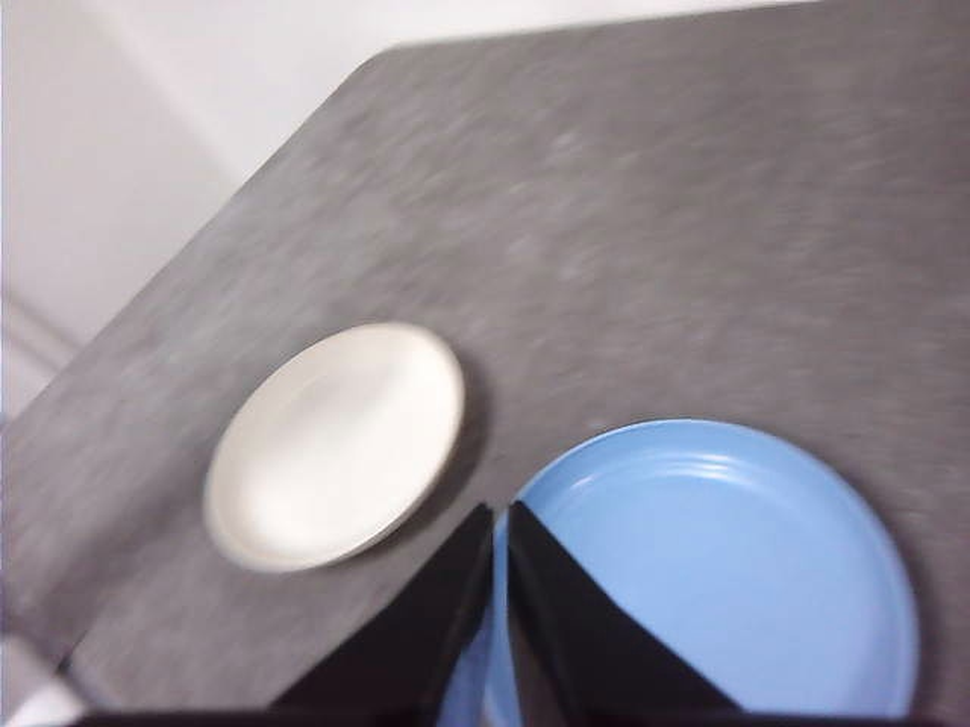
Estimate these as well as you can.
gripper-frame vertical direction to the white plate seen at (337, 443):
down
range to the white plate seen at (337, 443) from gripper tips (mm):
394
